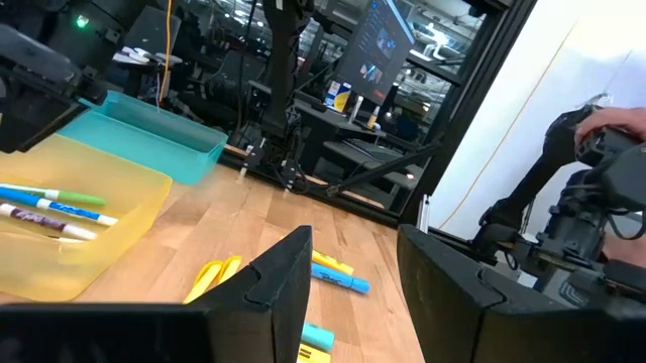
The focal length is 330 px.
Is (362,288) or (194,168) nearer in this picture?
(362,288)

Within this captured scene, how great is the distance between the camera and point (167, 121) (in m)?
0.695

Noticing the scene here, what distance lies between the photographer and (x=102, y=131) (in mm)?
524

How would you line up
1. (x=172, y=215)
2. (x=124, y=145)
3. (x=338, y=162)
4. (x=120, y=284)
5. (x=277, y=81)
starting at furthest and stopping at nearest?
(x=338, y=162), (x=277, y=81), (x=124, y=145), (x=172, y=215), (x=120, y=284)

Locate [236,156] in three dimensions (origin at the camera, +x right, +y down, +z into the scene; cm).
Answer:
(-21.2, -6.7, 77.9)

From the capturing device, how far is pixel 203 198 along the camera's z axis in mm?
551

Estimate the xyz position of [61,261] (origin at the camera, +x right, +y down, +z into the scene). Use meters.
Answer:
(-0.208, 0.060, 0.253)

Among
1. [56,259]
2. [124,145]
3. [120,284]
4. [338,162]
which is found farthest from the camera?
[338,162]

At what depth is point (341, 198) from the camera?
32.00 inches

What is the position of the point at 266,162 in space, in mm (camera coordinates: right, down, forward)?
(-135, -50, 748)

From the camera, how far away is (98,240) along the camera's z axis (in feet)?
0.889

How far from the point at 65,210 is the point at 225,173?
346 millimetres

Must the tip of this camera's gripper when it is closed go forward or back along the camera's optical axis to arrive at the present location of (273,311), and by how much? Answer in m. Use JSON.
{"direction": "back", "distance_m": 0.051}

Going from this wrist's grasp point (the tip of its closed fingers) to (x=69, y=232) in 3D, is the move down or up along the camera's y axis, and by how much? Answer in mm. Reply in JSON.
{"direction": "down", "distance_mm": 31}

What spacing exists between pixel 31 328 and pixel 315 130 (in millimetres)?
1181

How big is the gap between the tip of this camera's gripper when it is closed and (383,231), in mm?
678

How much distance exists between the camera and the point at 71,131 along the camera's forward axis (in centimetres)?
52.1

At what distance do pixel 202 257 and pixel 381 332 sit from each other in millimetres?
243

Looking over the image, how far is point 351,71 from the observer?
1.265 meters

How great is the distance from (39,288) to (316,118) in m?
0.998

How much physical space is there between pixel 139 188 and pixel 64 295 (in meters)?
0.168

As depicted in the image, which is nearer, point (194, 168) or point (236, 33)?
point (194, 168)

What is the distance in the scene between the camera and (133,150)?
1.766 ft

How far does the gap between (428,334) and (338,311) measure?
35.7 cm

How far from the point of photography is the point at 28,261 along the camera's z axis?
0.807ft

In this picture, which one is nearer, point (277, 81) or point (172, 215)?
point (172, 215)

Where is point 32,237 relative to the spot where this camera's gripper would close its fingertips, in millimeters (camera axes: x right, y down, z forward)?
(-229, 20, 132)
